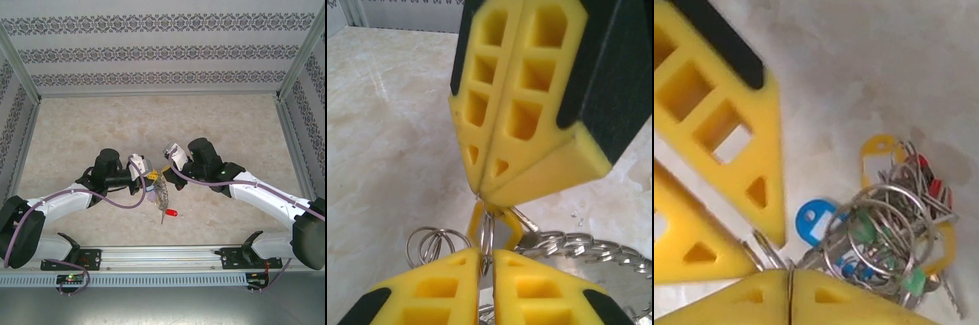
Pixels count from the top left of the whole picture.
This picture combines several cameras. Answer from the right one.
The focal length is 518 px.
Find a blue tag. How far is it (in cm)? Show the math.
Location: (814, 216)
Edge pixels: (802, 239), (822, 199)
Apparent size = √((822 - 802)² + (239 - 199)²) = 45 px
Real size ≈ 2.2 cm
Depth = focal length · real size / apparent size = 518 · 2.2 / 45 = 25.3 cm
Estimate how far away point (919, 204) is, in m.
0.236
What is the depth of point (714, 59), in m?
0.106
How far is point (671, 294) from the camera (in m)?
0.261
